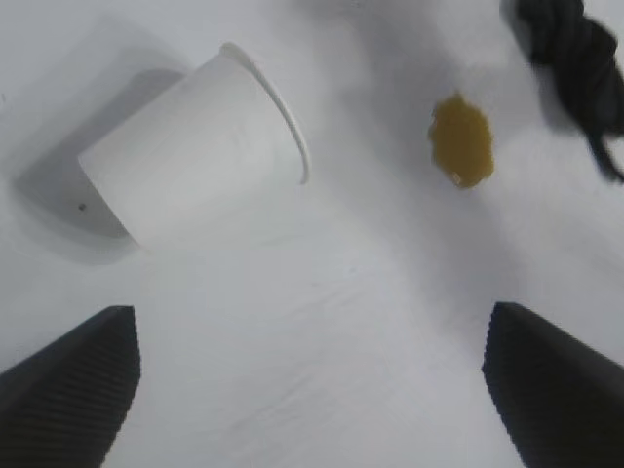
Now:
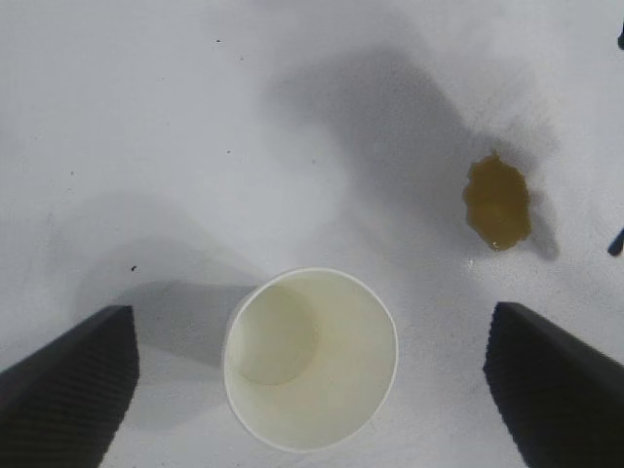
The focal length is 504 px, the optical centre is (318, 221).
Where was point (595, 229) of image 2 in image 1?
[552, 168]
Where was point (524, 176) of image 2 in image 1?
[486, 118]
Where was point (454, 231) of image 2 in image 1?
[421, 169]
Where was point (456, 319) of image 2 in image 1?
[424, 256]
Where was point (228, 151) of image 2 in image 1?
hidden
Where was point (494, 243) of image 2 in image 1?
[459, 181]
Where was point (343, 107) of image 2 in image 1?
[308, 39]
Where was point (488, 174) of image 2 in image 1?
[454, 111]
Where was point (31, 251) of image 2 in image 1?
out of view
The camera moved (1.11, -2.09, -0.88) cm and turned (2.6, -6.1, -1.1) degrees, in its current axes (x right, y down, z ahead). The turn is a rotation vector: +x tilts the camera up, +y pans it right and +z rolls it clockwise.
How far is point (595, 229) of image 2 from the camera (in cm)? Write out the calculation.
In image 1: (552, 168)
Lens distortion: small
Corrected for the turn = (552, 168) rotated by (-2.6, 6.1, 1.1) degrees = (621, 194)
Disparity in y = 194 - 229 = -35 px
Pixels from centre = 194 - 221 = -27 px
Depth = (focal length * move down - pixels from centre * move ahead) / disparity = (504 * (-2.09) - (-27) * (-0.88)) / (-35) = (-1053.36 - 23.76) / (-35) = -1077.12 / (-35) = 30.8 cm
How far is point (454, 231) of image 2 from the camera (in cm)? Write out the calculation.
In image 1: (421, 169)
Lens distortion: small
Corrected for the turn = (421, 169) rotated by (-2.6, 6.1, 1.1) degrees = (479, 193)
Disparity in y = 193 - 231 = -38 px
Pixels from centre = 193 - 221 = -28 px
Depth = (focal length * move down - pixels from centre * move ahead) / disparity = (504 * (-2.09) - (-28) * (-0.88)) / (-38) = (-1053.36 - 24.64) / (-38) = -1078 / (-38) = 28.4 cm
